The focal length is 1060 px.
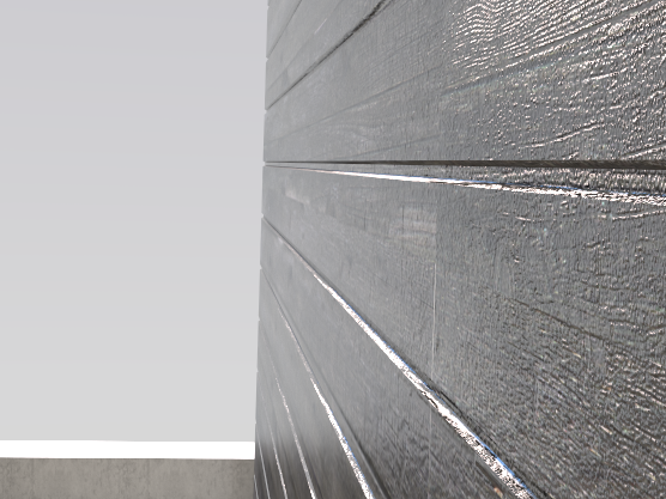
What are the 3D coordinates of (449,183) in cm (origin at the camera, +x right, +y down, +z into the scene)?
(6, -4, 58)

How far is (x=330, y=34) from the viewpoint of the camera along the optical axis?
1.18 meters

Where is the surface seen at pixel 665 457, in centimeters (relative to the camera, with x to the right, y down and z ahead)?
(9, 6, 31)

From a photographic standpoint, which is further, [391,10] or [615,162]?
[391,10]

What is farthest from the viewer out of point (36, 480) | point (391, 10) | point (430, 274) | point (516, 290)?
point (36, 480)

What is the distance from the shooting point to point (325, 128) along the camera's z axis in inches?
47.4

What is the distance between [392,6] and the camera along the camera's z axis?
80cm

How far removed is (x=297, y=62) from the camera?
1609 millimetres

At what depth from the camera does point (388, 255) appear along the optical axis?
769 millimetres

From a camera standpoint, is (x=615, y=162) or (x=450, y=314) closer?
(x=615, y=162)

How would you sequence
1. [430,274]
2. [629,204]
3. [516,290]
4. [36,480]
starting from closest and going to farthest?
[629,204], [516,290], [430,274], [36,480]

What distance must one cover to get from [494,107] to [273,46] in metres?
1.85

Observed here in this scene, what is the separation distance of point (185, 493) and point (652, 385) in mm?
2972

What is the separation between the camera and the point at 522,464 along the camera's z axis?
17.4 inches

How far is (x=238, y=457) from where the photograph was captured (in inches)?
125

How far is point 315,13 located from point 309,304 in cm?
37

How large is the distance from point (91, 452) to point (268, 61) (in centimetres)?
140

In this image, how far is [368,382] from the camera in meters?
0.85

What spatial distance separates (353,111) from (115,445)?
2.50 metres

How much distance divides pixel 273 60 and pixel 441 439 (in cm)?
173

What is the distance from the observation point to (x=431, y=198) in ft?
2.05

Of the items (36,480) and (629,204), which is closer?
(629,204)

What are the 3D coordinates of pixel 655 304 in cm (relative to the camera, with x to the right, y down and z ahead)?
(9, 2, 31)
